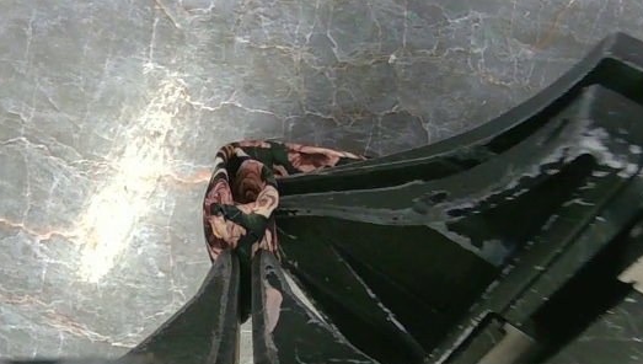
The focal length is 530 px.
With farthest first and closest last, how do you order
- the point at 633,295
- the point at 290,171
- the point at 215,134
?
1. the point at 215,134
2. the point at 290,171
3. the point at 633,295

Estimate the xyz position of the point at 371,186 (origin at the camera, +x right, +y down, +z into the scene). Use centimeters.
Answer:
(1.5, 0.1, 16.7)

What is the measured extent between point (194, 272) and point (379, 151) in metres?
0.094

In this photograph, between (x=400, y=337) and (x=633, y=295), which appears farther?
(x=400, y=337)

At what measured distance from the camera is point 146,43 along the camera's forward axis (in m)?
0.211

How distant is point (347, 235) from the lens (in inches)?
6.22

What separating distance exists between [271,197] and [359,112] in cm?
9.4

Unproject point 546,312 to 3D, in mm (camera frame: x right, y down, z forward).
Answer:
(49, 29, 124)

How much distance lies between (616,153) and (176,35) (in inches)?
6.61

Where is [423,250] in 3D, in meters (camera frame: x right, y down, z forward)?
(0.027, 0.018, 0.146)

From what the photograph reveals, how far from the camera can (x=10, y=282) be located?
0.214 meters

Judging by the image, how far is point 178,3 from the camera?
0.211 m

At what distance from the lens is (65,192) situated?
8.40 inches

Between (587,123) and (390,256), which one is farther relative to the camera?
(390,256)

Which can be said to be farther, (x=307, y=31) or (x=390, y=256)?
(x=307, y=31)

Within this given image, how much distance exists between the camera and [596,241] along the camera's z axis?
10.6 centimetres

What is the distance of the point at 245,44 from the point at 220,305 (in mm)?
142

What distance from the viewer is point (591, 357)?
0.369 ft

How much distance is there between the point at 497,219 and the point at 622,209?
0.082ft

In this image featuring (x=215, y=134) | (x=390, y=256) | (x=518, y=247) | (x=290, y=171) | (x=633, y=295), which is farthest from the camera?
(x=215, y=134)

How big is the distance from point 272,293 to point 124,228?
0.438 feet

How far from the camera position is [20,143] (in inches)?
8.21

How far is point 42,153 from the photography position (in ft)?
0.690
